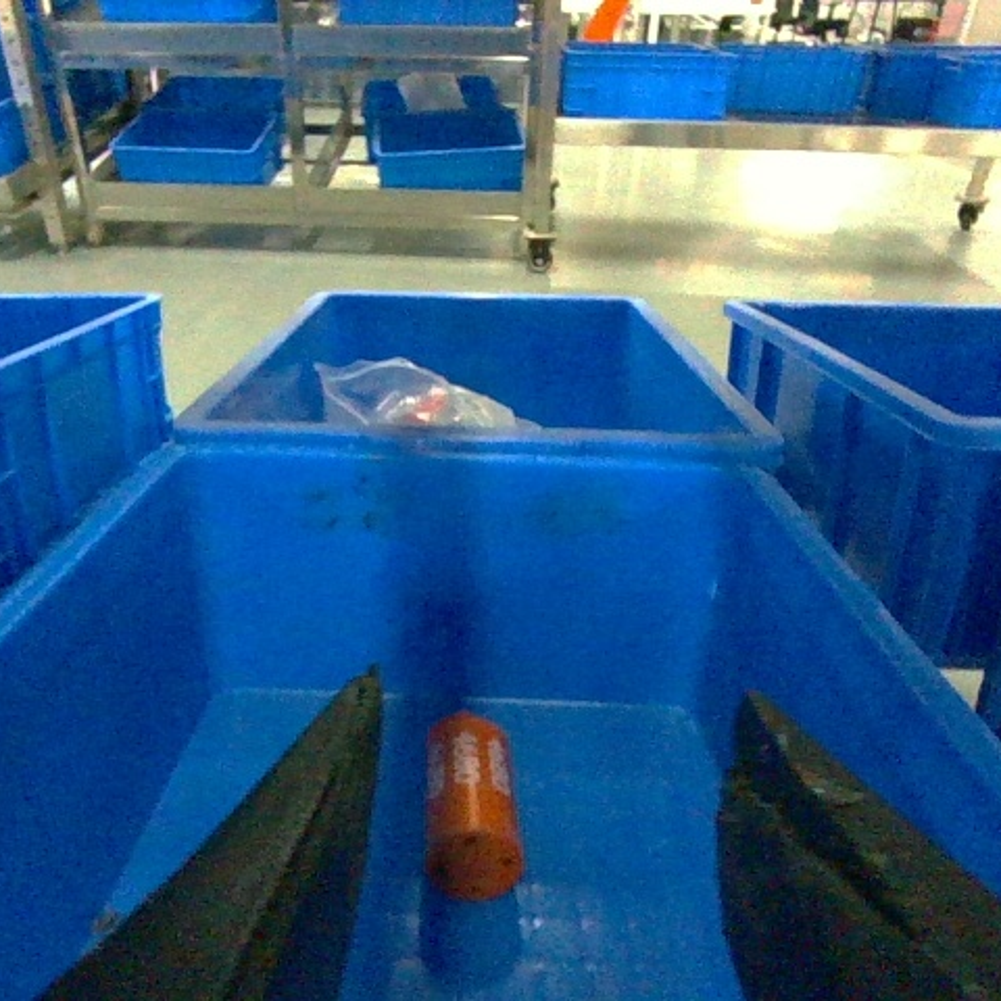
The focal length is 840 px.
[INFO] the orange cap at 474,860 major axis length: 86 mm
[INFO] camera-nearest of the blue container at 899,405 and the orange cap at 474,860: the orange cap
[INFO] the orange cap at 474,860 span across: 39 mm
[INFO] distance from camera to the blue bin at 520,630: 485 mm
